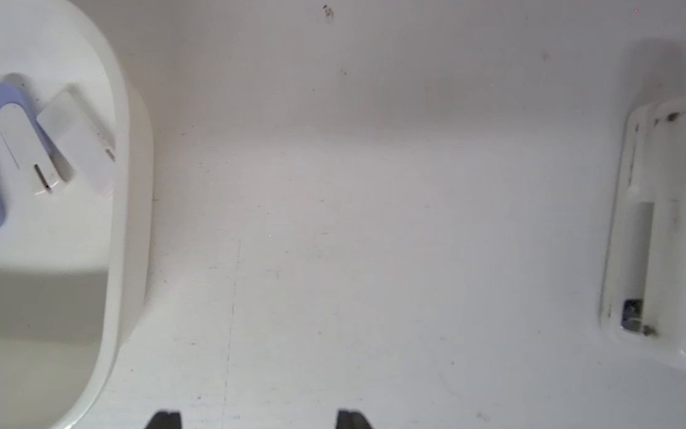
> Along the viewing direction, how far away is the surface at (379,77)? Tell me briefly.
Roughly 21.2 cm from the viewpoint.
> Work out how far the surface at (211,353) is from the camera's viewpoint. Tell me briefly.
The depth is 20.3 cm.
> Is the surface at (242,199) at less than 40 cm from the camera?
yes
